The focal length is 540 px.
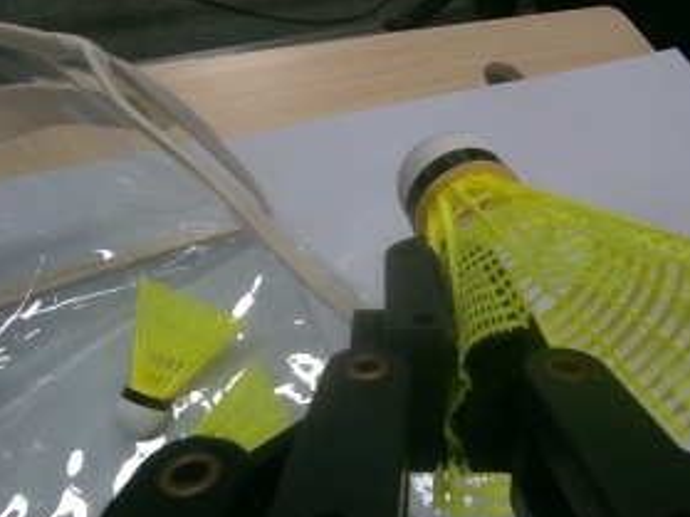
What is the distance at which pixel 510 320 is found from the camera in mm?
81

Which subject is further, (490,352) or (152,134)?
(152,134)

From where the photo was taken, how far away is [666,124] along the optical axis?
54.6cm

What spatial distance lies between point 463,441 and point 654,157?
54.5 cm

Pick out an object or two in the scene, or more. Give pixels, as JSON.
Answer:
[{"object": "yellow plastic-mesh shuttlecock", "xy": [587, 275]}]

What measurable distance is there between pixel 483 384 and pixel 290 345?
287mm

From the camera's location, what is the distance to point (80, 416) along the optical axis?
31.3 centimetres

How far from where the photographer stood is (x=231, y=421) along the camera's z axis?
0.31 meters

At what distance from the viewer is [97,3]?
1369mm

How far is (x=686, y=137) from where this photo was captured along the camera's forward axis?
1.782 feet

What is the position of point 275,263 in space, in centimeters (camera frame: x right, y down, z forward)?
(-4.7, 0.3, 37.9)

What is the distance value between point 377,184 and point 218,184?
271 millimetres

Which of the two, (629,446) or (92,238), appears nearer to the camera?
(629,446)

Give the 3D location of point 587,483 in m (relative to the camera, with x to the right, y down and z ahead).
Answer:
(0.025, 0.023, 0.053)

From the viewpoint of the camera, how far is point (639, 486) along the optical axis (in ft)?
0.16

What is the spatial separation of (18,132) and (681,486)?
30.3 centimetres

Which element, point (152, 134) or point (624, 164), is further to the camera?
point (624, 164)

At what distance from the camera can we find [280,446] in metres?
0.07
